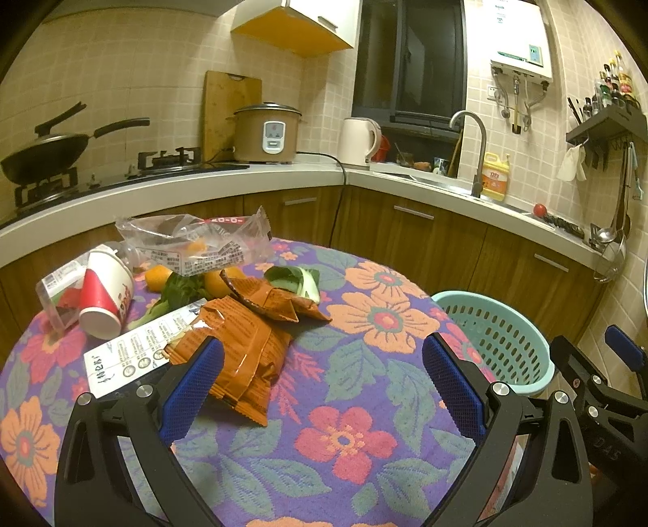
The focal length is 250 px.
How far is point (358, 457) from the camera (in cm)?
13.0
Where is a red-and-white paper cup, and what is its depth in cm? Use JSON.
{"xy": [111, 284], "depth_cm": 18.6}
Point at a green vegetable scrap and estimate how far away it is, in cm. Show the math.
Pixel: (300, 280)
Edge pixels: (270, 268), (317, 287)
Size in the image = sqrt((317 - 270)^2 + (287 - 268)^2) = 51 px
Actual size ≈ 6.2 cm
Depth = focal length * actual size / size in the image = 250 * 6.2 / 51 = 30.4 cm
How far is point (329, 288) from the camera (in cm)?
31.7
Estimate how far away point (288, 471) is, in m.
0.118
